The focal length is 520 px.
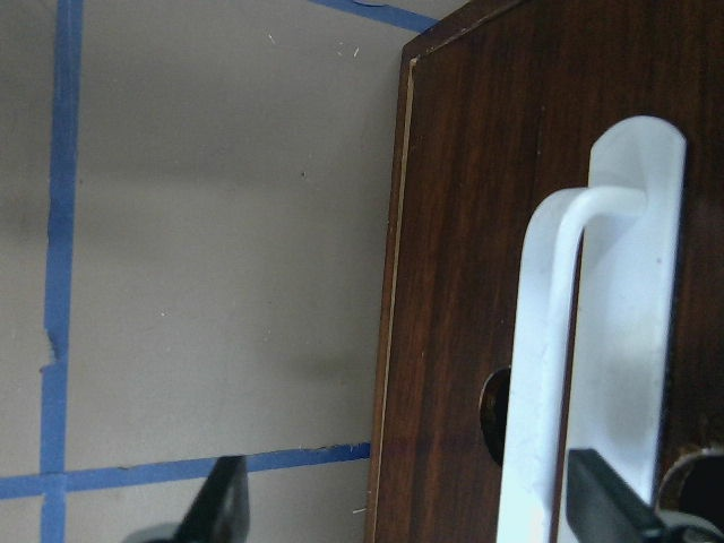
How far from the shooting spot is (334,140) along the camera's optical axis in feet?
0.93

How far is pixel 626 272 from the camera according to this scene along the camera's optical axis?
0.15 m

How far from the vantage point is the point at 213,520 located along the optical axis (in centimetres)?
11.2

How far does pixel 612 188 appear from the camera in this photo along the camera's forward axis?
144 millimetres

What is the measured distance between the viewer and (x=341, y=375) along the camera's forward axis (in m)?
0.29

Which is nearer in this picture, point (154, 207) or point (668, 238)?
point (668, 238)

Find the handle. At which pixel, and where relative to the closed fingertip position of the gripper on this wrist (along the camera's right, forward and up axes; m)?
[544,375], offset (0.036, -0.019, 0.031)

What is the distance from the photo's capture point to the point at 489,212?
0.22 metres

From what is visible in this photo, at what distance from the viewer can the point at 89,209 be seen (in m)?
0.23

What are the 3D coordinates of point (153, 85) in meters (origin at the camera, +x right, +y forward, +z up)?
(-0.100, 0.242, 0.085)

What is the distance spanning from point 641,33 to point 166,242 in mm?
211

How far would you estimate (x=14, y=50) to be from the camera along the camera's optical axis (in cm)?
21.8

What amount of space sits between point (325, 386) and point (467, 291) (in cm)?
10.7

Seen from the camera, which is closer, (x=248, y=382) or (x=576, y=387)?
(x=576, y=387)

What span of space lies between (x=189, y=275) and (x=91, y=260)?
43 millimetres

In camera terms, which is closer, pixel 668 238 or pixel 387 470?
pixel 668 238

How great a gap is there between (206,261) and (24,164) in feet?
0.28

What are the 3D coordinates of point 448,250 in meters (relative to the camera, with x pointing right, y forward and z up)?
(0.037, 0.245, 0.008)
